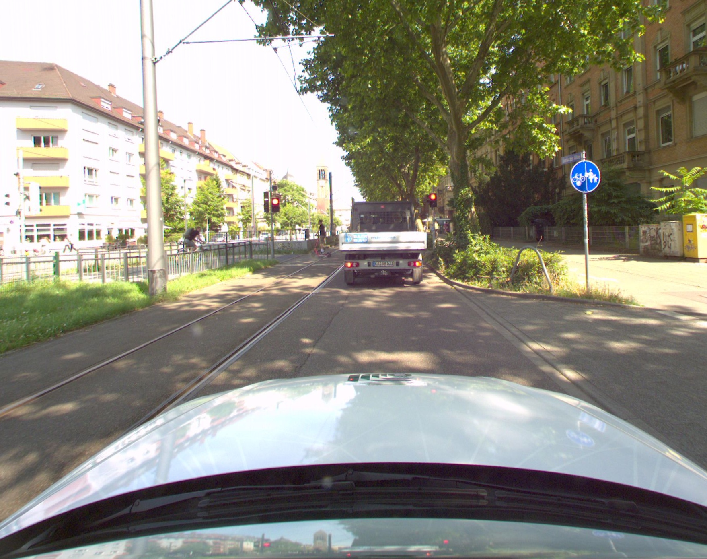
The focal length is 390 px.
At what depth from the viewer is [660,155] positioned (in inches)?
764

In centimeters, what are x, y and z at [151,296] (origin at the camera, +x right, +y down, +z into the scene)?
(-431, 29, 874)

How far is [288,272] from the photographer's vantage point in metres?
14.2

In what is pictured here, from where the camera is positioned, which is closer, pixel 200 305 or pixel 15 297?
pixel 200 305

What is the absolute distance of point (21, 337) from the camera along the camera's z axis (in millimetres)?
5841

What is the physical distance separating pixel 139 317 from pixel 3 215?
149ft

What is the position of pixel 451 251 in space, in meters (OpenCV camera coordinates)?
(3.28, -0.94, 12.76)

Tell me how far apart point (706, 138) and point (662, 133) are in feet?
10.2

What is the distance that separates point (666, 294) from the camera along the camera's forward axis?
712 centimetres

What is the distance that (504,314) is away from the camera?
6420mm

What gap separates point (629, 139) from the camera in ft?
71.6

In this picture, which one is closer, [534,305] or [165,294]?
[534,305]

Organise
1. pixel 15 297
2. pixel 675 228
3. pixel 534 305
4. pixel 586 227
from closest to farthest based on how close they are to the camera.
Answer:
1. pixel 534 305
2. pixel 15 297
3. pixel 675 228
4. pixel 586 227

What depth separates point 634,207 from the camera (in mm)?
15528

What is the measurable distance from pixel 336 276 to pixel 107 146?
151 feet

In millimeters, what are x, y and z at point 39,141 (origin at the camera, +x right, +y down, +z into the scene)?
(-34245, -15074, 42896)

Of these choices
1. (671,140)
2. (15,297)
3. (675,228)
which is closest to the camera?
(15,297)

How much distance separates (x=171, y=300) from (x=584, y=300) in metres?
8.33

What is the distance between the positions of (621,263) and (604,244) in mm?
6018

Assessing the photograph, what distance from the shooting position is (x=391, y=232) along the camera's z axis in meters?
11.1

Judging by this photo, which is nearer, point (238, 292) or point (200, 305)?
point (200, 305)

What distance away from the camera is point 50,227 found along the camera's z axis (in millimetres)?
40683

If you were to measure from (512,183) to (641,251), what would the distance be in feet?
50.0
